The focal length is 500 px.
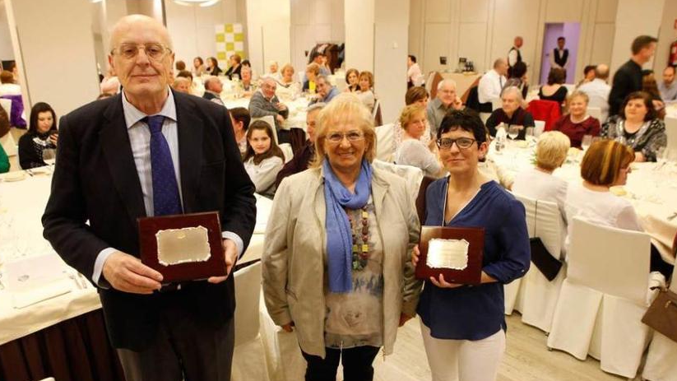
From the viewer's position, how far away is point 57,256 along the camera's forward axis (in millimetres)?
2466

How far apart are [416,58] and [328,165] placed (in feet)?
44.4

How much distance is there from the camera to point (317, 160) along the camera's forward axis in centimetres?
202

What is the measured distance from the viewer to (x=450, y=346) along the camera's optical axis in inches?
81.7

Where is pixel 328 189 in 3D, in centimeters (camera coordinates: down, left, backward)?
(0, 4, -192)

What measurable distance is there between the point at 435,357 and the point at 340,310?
481 mm

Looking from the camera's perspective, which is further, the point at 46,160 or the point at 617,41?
the point at 617,41

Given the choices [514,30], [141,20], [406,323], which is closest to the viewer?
[141,20]

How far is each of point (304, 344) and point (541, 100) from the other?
6.10 m

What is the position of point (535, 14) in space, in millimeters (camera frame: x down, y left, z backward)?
(-4359, -4868, -12436)

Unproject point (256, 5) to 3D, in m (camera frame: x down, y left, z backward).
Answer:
(-4.97, 2.21, -13.49)

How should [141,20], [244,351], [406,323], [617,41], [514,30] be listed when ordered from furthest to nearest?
[514,30], [617,41], [406,323], [244,351], [141,20]

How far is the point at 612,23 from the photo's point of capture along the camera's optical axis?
11283mm

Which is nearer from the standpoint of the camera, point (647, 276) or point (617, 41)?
point (647, 276)

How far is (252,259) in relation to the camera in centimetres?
287

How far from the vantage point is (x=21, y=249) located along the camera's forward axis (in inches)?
107

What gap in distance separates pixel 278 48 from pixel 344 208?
12.2m

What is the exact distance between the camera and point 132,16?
1.45 m

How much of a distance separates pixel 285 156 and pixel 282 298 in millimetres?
2754

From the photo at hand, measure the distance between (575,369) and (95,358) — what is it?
277 centimetres

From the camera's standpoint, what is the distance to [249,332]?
98.5 inches

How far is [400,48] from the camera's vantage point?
10027mm

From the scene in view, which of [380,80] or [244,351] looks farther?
[380,80]
